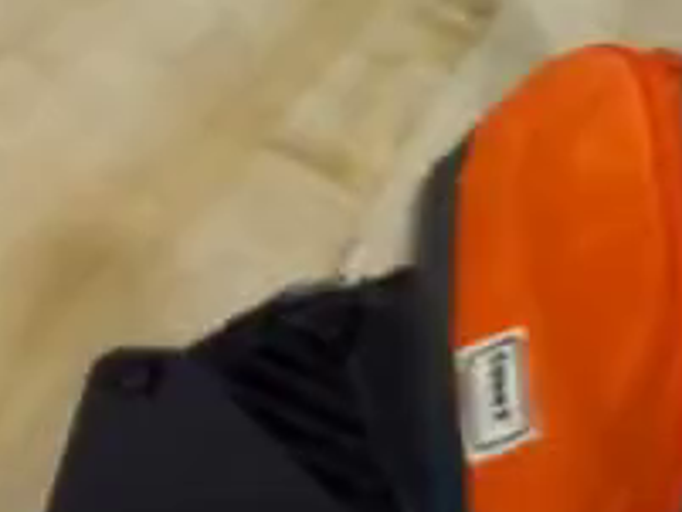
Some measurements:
So which is further, point <524, 256> or point <531, 86>? Format: JSON
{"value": "point <531, 86>"}
Camera-to-point <167, 211> range? Answer in cm. Format: JSON
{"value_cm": 39.8}
Please tell me the depth of the bag seen at <588, 333> as seen from the camera. Answer in cm. Format: JSON
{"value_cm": 31.6}
In this picture, how far from the camera is point <666, 201>? Answer in cm. Format: JSON
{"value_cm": 33.6}
